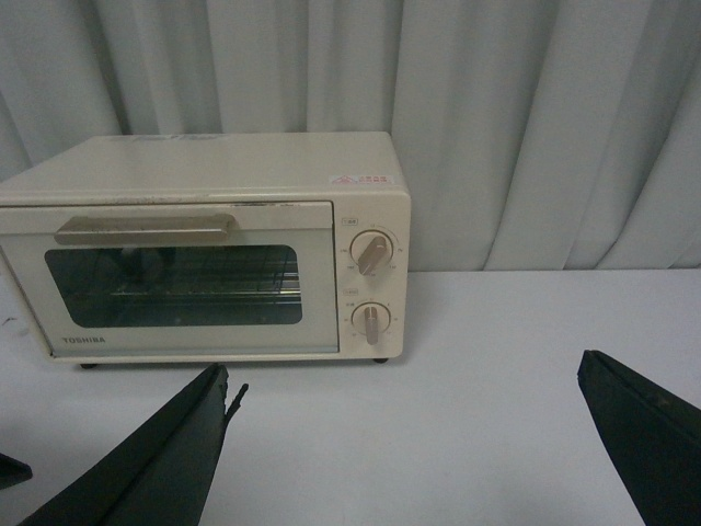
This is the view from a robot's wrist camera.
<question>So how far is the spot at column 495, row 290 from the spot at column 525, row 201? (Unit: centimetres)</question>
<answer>My estimate is 12.1 centimetres.</answer>
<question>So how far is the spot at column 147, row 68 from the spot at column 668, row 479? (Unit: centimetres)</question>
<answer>My estimate is 54.4 centimetres.</answer>
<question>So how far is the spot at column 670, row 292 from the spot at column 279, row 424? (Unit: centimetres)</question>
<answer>My estimate is 52.7 centimetres.</answer>
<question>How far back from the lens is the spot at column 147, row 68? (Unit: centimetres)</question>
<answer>I'd say 46.9 centimetres.</answer>
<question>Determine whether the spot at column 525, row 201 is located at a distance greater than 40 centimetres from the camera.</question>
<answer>yes</answer>
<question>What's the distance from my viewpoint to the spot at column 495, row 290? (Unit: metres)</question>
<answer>Somewhere near 0.574 metres.</answer>
